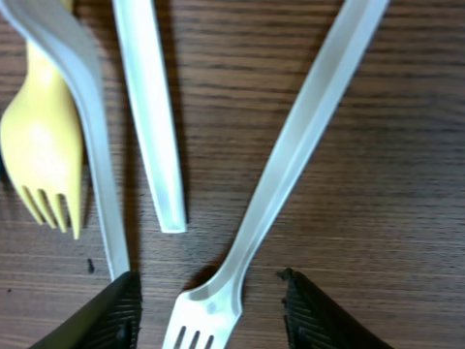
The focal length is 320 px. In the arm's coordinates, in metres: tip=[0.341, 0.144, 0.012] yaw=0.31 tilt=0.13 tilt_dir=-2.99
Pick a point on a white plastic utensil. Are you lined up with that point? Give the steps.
White plastic utensil: at (207, 310)
Where the gripper would land: (221, 240)
Offset right in the image ≈ -0.005 m
Offset up in the image ≈ -0.031 m
Image right, in the arm's axes = (cos(yaw), sin(yaw)) = (cos(0.31), sin(0.31)) = (0.952, 0.305)
Image up, in the arm's axes = (-sin(yaw), cos(yaw)) = (-0.305, 0.952)
Move = offset right × image right + offset up × image up = -0.005 × (0.952, 0.305) + (-0.031) × (-0.305, 0.952) = (0.005, -0.031) m
New position = tip + move = (0.341, 0.144) + (0.005, -0.031) = (0.346, 0.113) m
Distance to move = √(0.005² + (-0.031)²) = 0.031 m
Lined up (within 0.02 m)? 0.031 ≥ 0.02, so no
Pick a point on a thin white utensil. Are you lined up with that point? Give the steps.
Thin white utensil: at (162, 155)
Where the gripper would land: (221, 240)
Offset right in the image ≈ -0.018 m
Offset up in the image ≈ 0.035 m
Image right, in the arm's axes = (cos(yaw), sin(yaw)) = (cos(0.31), sin(0.31)) = (0.952, 0.305)
Image up, in the arm's axes = (-sin(yaw), cos(yaw)) = (-0.305, 0.952)
Move = offset right × image right + offset up × image up = -0.018 × (0.952, 0.305) + 0.035 × (-0.305, 0.952) = (-0.028, 0.028) m
New position = tip + move = (0.341, 0.144) + (-0.028, 0.028) = (0.313, 0.172) m
Distance to move = √((-0.028)² + 0.028²) = 0.040 m
Lined up (within 0.02 m)? 0.040 ≥ 0.02, so no
